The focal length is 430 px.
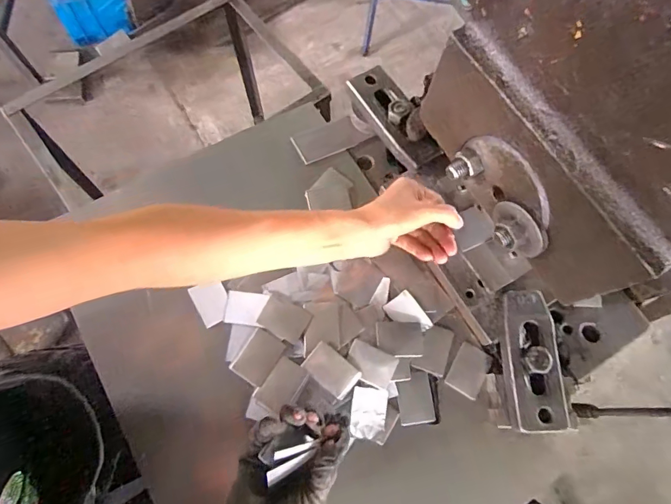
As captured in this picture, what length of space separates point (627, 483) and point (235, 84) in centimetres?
175.0

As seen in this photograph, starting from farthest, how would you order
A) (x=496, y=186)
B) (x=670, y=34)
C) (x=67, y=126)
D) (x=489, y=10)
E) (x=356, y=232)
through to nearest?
1. (x=67, y=126)
2. (x=356, y=232)
3. (x=496, y=186)
4. (x=489, y=10)
5. (x=670, y=34)

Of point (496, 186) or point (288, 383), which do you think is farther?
point (288, 383)

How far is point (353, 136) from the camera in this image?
530 millimetres

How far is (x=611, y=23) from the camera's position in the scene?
0.17 metres

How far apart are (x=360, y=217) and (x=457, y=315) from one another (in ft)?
0.57

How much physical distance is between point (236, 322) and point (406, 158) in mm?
255

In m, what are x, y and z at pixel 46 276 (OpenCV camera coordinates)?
(-0.184, 0.015, 0.272)

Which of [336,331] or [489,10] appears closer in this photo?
[489,10]

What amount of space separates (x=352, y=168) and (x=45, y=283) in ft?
1.09

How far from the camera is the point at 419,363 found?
1.447 ft

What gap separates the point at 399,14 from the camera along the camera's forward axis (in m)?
1.67

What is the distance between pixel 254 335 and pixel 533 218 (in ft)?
0.95

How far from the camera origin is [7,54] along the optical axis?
1.46 meters

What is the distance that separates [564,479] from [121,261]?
1.30m

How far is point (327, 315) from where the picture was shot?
44.0 centimetres

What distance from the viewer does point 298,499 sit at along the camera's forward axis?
335 millimetres

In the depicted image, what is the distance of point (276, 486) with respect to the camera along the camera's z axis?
0.34 metres

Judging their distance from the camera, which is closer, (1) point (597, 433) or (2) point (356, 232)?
(2) point (356, 232)

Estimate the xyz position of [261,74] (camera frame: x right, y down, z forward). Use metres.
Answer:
(-0.265, -0.633, 1.521)

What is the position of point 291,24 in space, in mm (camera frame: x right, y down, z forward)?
(-164, -853, 1595)

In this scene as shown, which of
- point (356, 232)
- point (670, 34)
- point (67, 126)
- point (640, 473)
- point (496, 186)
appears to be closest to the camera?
point (670, 34)

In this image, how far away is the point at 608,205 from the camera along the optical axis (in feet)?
0.69
